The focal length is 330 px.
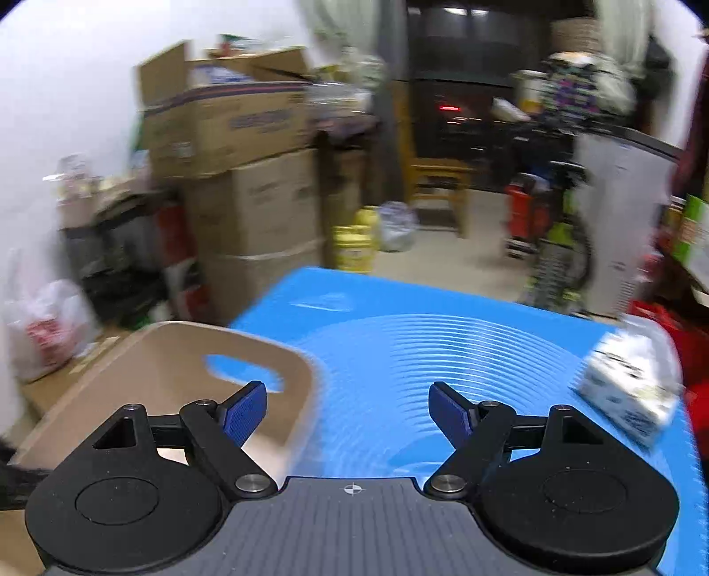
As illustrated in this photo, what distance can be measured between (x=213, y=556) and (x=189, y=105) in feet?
2.79

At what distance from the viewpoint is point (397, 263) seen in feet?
5.44

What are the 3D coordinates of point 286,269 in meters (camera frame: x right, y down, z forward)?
(-0.224, -0.142, 1.096)

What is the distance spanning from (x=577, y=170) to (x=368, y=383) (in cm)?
68.2

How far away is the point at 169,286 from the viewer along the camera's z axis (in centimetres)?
99.3

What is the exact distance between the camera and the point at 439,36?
81.81 inches

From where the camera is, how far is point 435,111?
2521 millimetres

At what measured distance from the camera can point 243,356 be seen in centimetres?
27.9

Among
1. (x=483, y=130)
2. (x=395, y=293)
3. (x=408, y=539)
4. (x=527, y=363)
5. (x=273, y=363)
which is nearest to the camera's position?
(x=408, y=539)

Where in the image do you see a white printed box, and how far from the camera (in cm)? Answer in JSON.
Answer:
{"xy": [629, 390], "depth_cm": 26.7}

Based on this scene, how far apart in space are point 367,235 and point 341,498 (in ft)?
4.79

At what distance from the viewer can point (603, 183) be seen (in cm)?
105.3

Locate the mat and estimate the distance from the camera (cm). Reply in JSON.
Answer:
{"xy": [399, 346], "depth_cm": 43.9}

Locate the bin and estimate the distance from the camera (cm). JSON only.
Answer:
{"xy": [177, 354], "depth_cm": 30.2}

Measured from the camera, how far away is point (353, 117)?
4.003 feet

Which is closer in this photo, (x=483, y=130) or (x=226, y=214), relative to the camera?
(x=226, y=214)

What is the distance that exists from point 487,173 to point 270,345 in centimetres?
309.7

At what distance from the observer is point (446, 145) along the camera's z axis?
8.840 feet

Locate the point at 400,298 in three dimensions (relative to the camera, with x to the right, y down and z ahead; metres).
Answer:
(0.076, -0.022, 0.534)
